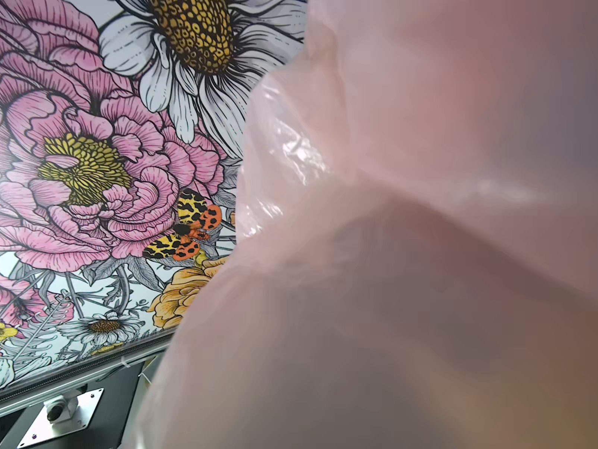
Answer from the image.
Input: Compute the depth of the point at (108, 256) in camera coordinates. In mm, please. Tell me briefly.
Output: It's roughly 435 mm from the lens.
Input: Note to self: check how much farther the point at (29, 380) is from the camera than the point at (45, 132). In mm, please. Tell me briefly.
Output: About 235 mm further away.
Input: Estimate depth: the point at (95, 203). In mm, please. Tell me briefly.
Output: Maybe 373 mm.
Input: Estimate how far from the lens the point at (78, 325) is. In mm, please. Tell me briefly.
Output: The camera is 500 mm from the point at (78, 325).
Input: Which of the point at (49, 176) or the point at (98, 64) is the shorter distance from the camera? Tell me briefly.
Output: It looks like the point at (98, 64) is nearer.
